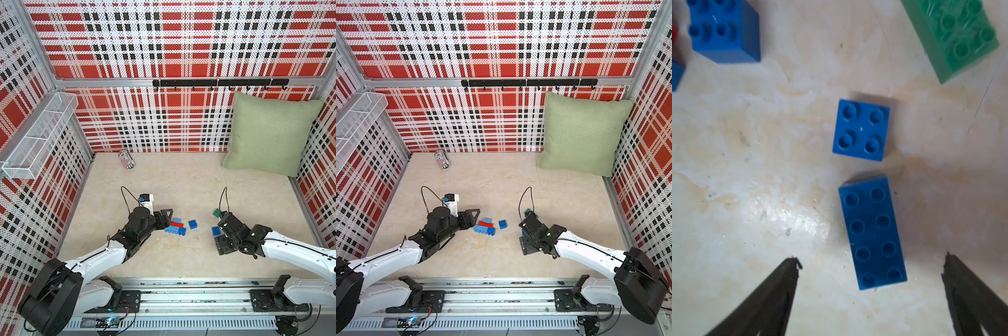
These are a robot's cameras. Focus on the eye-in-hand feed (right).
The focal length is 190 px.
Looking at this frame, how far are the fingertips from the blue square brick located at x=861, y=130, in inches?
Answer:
about 3.0 inches
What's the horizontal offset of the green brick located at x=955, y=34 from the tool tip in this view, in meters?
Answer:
0.052 meters to the right
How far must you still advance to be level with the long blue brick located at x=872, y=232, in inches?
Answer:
about 1.1 inches
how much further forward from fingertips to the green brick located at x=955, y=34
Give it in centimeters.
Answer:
about 7.2 centimeters
